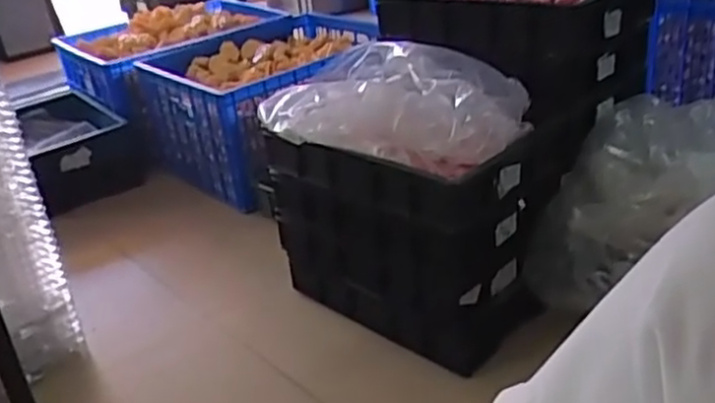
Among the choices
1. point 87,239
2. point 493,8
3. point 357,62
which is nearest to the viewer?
point 493,8

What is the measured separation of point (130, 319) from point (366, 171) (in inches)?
32.37

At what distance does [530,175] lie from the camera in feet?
5.152

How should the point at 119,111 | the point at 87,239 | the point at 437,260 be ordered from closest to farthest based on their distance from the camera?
the point at 437,260 → the point at 87,239 → the point at 119,111

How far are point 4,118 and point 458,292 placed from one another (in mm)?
1073

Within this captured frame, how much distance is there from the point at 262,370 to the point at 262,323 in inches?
6.42

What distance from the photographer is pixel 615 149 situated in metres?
1.620

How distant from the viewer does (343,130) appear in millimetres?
1539

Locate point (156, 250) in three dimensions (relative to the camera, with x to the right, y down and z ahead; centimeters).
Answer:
(-62.8, 15.4, 222.9)

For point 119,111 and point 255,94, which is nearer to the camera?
point 255,94

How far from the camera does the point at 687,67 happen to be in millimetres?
2640

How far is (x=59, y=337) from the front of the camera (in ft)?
5.573

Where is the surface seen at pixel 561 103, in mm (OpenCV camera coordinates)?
(476, -227, 1663)

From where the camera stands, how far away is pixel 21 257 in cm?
161.6

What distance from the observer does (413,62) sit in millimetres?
1616

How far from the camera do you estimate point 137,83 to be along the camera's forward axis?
2577 millimetres

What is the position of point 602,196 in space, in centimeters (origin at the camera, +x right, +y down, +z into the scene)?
(51.4, -1.0, 150.1)

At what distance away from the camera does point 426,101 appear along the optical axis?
5.088 ft

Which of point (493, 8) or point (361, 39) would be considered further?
point (361, 39)

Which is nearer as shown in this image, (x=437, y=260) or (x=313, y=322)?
(x=437, y=260)

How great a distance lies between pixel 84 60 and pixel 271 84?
845 millimetres

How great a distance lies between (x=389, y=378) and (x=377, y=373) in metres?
0.032

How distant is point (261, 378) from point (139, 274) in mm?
641
